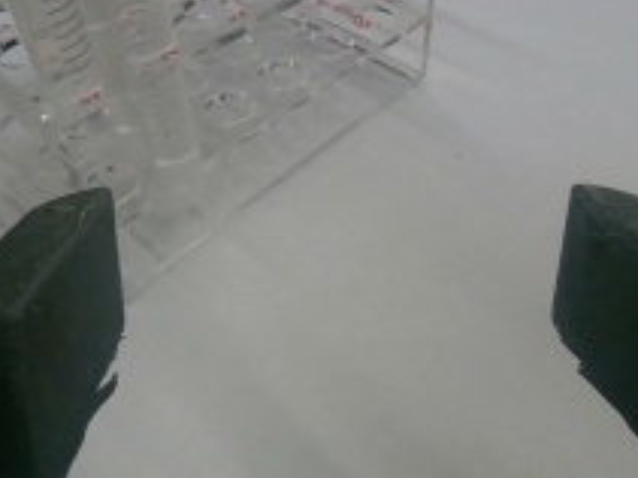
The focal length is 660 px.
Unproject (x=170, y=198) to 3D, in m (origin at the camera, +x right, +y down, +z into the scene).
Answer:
(-0.048, -0.013, 0.210)

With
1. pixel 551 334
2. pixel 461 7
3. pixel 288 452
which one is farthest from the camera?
pixel 461 7

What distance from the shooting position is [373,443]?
0.174 meters

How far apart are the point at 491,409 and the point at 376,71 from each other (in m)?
0.153

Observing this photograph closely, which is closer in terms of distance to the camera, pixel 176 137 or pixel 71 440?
pixel 71 440

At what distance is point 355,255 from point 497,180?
6.1 cm

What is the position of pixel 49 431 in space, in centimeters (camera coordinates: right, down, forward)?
(-3.1, 2.2, 7.5)

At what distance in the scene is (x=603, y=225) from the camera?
9.1 cm

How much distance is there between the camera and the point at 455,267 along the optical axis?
0.211 meters

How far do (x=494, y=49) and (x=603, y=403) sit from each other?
0.539ft

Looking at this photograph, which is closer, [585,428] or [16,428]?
[16,428]

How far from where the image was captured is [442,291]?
205 millimetres

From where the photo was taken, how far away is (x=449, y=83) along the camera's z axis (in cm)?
27.2

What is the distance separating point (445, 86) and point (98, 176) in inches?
5.97

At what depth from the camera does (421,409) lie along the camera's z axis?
18.0 cm

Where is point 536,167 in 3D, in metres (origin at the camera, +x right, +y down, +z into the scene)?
(0.077, -0.025, 0.238)

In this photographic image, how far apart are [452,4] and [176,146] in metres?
0.173

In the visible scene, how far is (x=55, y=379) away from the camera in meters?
0.078

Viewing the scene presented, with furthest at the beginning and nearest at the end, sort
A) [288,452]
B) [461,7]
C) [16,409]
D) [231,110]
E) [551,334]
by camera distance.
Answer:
1. [461,7]
2. [231,110]
3. [551,334]
4. [288,452]
5. [16,409]

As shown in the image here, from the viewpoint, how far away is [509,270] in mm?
209

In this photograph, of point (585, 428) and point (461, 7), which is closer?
point (585, 428)

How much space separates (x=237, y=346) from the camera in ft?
0.639

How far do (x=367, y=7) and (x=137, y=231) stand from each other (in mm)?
122
